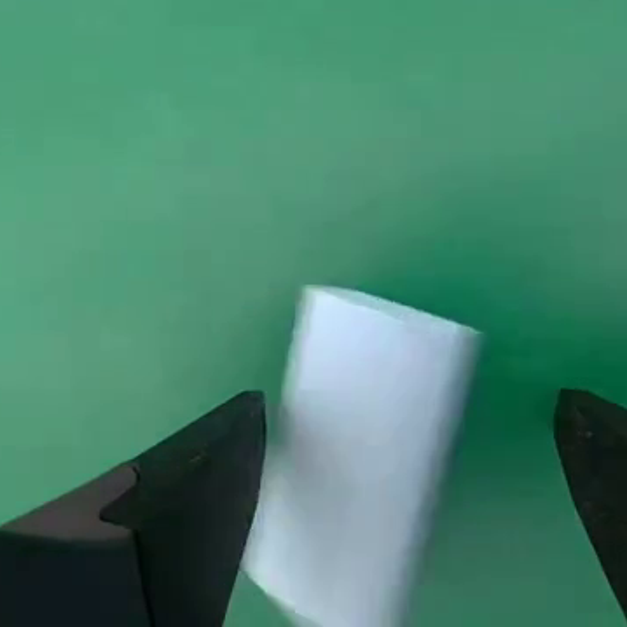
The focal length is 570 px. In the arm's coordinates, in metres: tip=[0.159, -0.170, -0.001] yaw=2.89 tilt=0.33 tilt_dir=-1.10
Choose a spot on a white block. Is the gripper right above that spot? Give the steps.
White block: at (369, 427)
Going straight down, the gripper lands at: (408, 412)
Gap right in the image ≈ -0.005 m
Gap up in the image ≈ 0.001 m
Image right, in the arm's axes = (cos(yaw), sin(yaw)) = (cos(2.89), sin(2.89)) = (-0.969, 0.249)
Image up, in the arm's axes = (-sin(yaw), cos(yaw)) = (-0.249, -0.969)
Move = gap right × image right + gap up × image up = -0.005 × (-0.969, 0.249) + 0.001 × (-0.249, -0.969) = (0.005, -0.002) m
Target = tip + move = (0.159, -0.170) + (0.005, -0.002) = (0.164, -0.172) m
Distance to move = √(0.005² + (-0.002)²) = 0.005 m
Lined up (within 0.02 m)? 0.005 < 0.02, so yes
